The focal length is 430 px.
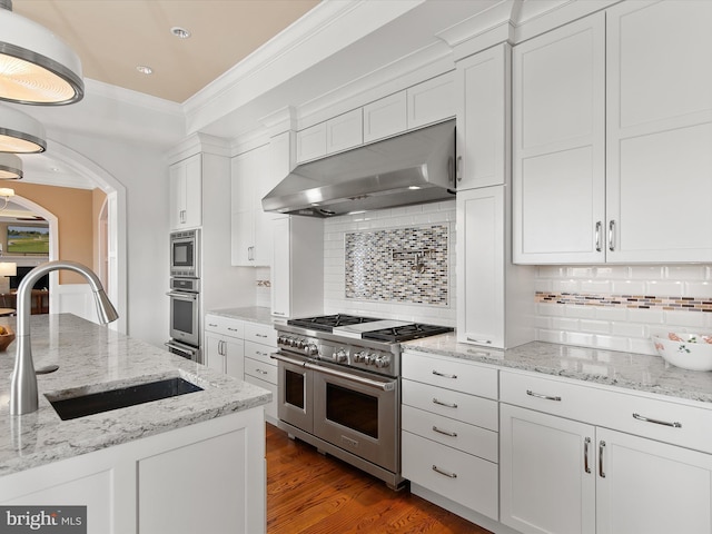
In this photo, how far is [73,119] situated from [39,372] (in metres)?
3.23

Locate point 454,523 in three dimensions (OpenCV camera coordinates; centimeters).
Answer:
(53, 138, 230)

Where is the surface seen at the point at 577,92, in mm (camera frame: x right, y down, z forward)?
(1098, -861, 2107)

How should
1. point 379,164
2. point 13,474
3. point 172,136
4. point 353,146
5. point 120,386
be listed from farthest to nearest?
point 172,136 → point 353,146 → point 379,164 → point 120,386 → point 13,474

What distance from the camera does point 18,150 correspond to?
2.28 metres

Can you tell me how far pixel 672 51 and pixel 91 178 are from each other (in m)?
5.14

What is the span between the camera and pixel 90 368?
1813mm

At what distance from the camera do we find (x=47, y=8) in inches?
109

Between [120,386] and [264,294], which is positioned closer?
[120,386]

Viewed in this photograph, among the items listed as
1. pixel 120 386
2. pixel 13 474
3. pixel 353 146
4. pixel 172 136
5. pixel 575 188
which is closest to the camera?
pixel 13 474

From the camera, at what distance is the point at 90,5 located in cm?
274

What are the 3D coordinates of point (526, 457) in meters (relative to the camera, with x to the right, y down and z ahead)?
(0.80, 0.90, 2.00)

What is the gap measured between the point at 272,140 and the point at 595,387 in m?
3.23

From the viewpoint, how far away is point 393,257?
3.38 metres

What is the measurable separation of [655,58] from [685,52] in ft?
0.35

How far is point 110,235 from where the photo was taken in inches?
194

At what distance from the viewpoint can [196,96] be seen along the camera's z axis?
165 inches

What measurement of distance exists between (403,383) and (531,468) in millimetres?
801

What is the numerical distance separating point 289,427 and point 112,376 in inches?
74.2

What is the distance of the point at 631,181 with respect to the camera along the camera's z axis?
1957 millimetres

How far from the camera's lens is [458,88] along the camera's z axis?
2.51 m

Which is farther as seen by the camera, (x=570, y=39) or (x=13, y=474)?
(x=570, y=39)

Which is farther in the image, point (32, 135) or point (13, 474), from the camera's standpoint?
point (32, 135)
